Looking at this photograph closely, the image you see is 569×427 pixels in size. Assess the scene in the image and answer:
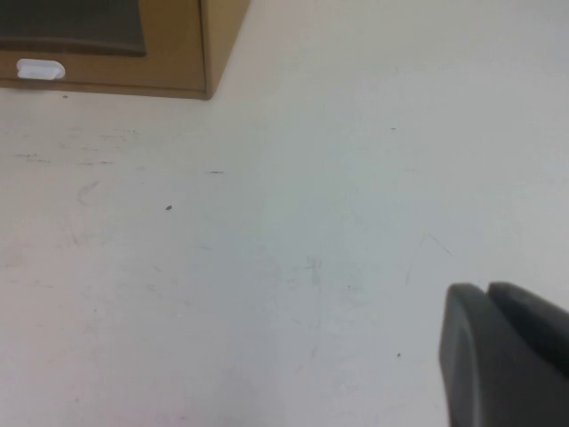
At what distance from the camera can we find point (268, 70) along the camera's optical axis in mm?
490

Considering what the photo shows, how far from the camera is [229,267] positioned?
30.6 centimetres

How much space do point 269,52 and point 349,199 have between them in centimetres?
23.0

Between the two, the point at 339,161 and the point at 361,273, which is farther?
the point at 339,161

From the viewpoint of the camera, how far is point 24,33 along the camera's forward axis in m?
0.432

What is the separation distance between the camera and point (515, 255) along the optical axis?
1.029ft

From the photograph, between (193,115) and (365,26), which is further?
(365,26)

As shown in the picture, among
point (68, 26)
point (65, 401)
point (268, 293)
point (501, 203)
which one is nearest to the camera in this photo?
point (65, 401)

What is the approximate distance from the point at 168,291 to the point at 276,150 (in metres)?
0.147

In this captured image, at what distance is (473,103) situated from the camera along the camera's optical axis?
44.5cm

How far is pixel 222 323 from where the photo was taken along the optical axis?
0.908ft

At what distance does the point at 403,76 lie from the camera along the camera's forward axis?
0.480m

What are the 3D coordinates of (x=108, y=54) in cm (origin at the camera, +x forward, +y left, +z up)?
(43.0, 13.4, 13.1)

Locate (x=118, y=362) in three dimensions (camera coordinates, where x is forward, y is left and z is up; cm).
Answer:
(25.9, 7.6, -6.9)

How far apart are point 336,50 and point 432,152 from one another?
7.17 inches

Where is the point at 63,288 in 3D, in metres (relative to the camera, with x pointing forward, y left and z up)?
(0.294, 0.116, -0.038)

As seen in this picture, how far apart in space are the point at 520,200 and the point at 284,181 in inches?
6.08

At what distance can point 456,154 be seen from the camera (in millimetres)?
391

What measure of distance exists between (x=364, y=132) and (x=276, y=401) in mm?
235

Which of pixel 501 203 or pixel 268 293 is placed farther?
pixel 501 203

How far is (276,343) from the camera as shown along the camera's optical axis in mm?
267

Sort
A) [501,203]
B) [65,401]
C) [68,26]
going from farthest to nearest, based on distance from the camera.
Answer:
1. [68,26]
2. [501,203]
3. [65,401]
